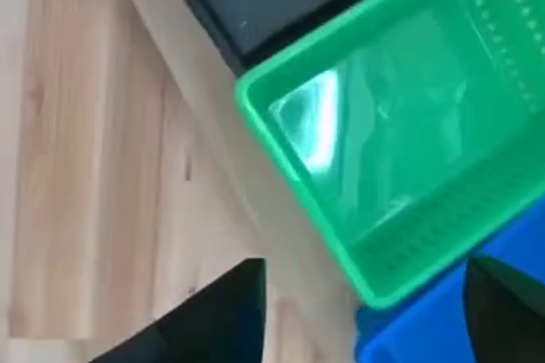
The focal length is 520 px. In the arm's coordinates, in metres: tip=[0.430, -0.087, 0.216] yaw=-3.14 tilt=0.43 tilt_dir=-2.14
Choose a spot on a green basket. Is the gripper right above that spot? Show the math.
Green basket: pixel (432, 191)
Spot straight below the gripper: (253, 219)
Offset right in the image ≈ 0.110 m
Offset up in the image ≈ 0.017 m
Image right, in the arm's axes = (cos(yaw), sin(yaw)) = (cos(-3.14), sin(-3.14)) = (-1.000, -0.002)
Image up, in the arm's axes = (-sin(yaw), cos(yaw)) = (0.002, -1.000)
Move = offset right · image right + offset up · image up = 0.110 · (-1.000, -0.002) + 0.017 · (0.002, -1.000) = (-0.110, -0.017) m
New position = tip + move = (0.430, -0.087) + (-0.110, -0.017) = (0.320, -0.104) m
Length of the move = √((-0.110)² + (-0.017)²) = 0.111 m
Lined up (within 0.02 m)? 0.111 ≥ 0.02, so no
